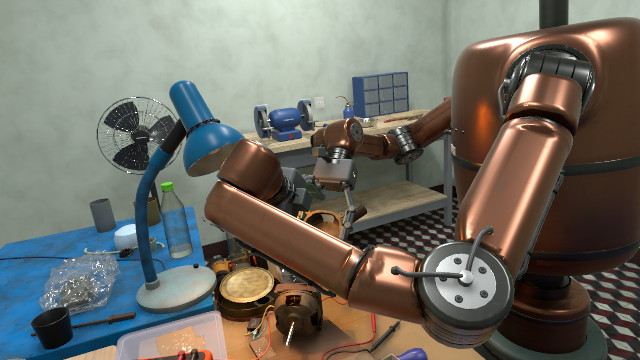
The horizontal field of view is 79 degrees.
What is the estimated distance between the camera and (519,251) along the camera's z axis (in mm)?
450

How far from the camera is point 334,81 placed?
2.939m

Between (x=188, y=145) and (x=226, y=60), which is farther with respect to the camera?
(x=226, y=60)

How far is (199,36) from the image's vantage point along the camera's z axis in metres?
2.488

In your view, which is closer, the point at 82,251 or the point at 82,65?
the point at 82,251

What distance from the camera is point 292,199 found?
0.672 meters

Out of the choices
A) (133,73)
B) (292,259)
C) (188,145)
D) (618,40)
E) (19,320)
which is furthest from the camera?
(133,73)

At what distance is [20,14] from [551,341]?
2.765 meters

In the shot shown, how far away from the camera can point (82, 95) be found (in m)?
2.302

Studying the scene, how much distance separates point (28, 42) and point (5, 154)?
64.2 cm

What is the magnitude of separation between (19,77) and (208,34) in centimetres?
107.4

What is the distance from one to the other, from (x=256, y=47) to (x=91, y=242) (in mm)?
1750

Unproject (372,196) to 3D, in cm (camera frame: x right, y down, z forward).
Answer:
(40.9, 12.8, 303.7)

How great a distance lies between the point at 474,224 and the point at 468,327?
12.5 centimetres

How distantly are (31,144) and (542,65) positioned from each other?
2.606 meters

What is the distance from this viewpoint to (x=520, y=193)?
482mm

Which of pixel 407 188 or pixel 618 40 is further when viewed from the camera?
pixel 407 188

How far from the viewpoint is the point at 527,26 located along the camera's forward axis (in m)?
2.579

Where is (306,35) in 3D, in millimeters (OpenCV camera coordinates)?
(-96, -1026, 2771)

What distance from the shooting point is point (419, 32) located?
10.317ft

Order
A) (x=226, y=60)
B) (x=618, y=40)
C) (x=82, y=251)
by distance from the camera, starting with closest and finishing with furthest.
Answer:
(x=618, y=40) < (x=82, y=251) < (x=226, y=60)

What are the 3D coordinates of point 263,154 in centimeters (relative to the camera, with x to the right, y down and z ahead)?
(-8.4, -3.8, 57.8)

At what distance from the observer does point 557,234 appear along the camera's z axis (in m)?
0.729
